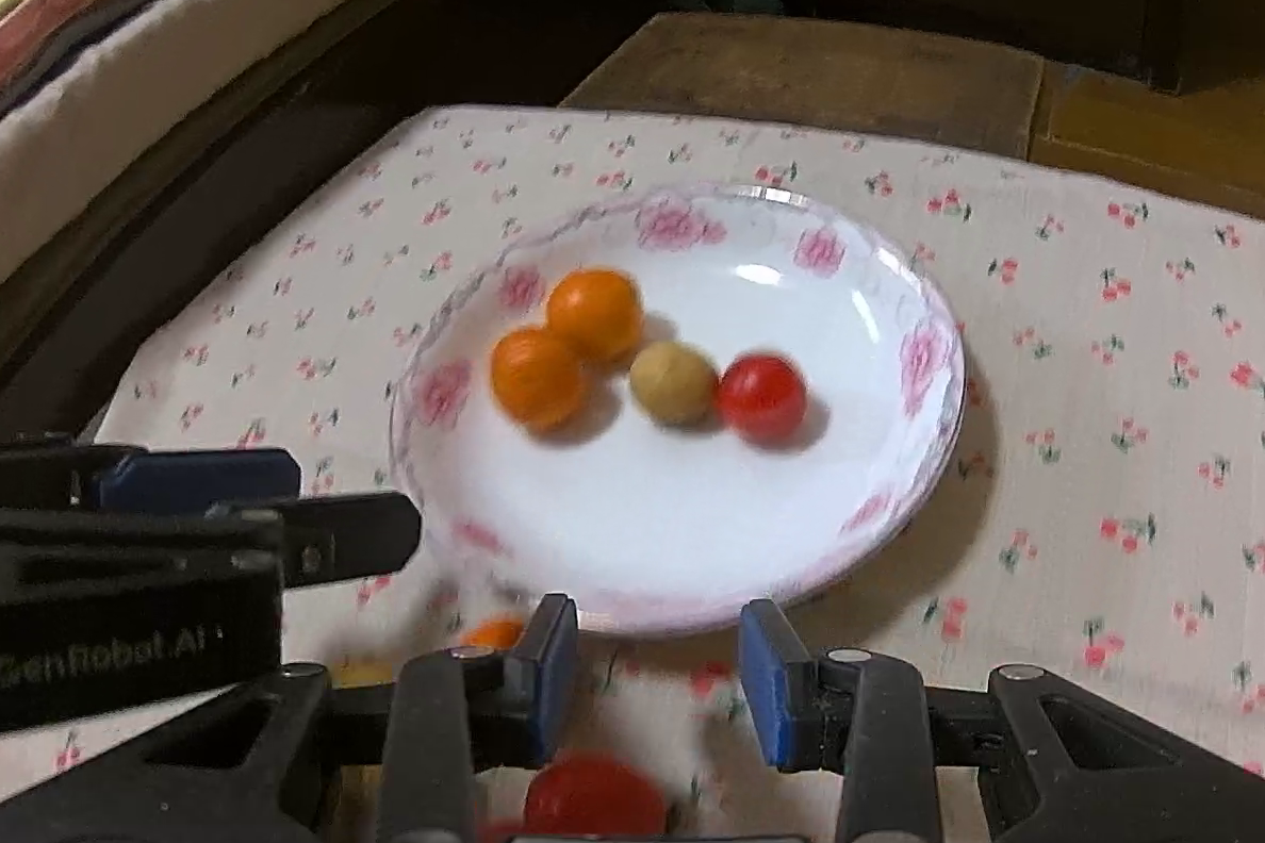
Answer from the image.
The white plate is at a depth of 0.244 m.
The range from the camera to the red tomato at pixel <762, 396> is 0.242 m.
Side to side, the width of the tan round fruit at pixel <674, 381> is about 0.029 m.
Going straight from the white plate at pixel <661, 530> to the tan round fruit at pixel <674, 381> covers 0.048 m.
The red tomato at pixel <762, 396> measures 0.028 m across.
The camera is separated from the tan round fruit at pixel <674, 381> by 0.253 m.
